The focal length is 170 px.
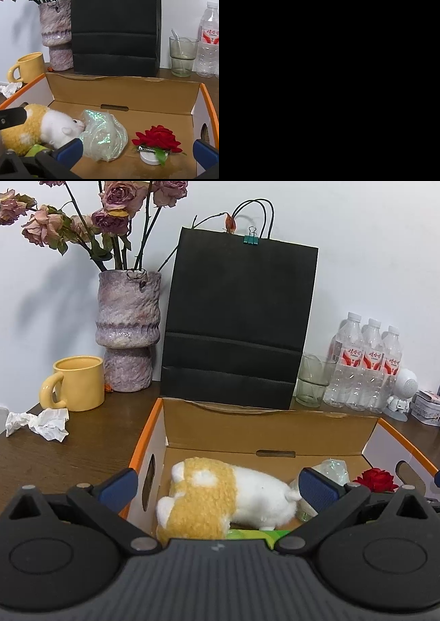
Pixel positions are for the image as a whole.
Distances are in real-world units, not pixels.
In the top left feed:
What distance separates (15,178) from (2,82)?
1161 millimetres

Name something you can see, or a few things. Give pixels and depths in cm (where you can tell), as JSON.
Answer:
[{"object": "red fabric rose", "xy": [156, 139], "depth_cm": 20.0}, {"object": "glass", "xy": [183, 56]}, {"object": "shiny iridescent plastic bag", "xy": [103, 136], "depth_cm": 20.8}, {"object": "yellow-and-white plush toy", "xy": [46, 127], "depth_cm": 24.3}]

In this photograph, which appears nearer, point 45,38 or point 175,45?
point 175,45

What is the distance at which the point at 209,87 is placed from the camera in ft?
1.286

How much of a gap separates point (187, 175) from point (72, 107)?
263mm

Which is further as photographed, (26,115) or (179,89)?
(179,89)

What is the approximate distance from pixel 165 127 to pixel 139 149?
0.280 ft

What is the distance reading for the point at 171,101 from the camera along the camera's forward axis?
0.299 m

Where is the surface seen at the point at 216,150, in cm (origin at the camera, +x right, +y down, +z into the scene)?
(6.9, 3.9, 9.0)

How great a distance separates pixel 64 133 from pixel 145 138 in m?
0.113

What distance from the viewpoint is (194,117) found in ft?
0.902

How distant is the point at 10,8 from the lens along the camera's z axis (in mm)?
700

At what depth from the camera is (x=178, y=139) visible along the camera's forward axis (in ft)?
0.822

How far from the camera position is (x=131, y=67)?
45.9 cm

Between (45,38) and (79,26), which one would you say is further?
(45,38)

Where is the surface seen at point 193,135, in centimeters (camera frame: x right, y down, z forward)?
(13.7, 7.6, 25.0)

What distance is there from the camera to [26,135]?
9.08 inches

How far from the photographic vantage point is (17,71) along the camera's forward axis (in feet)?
1.702
